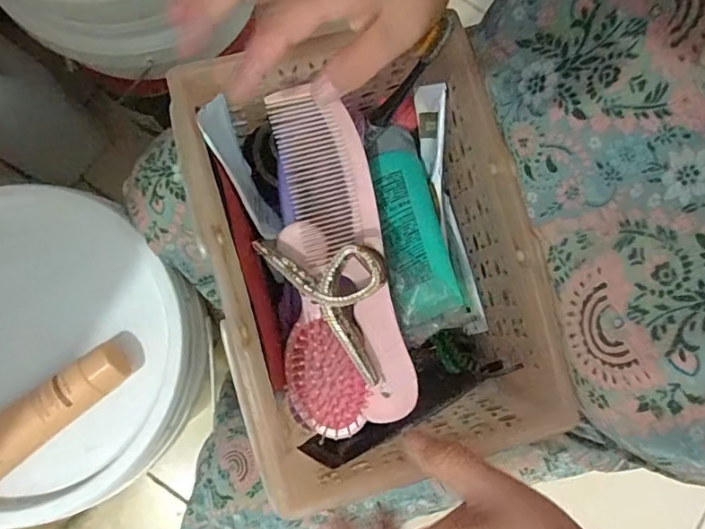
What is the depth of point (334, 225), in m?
0.32
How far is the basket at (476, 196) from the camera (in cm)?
32.5
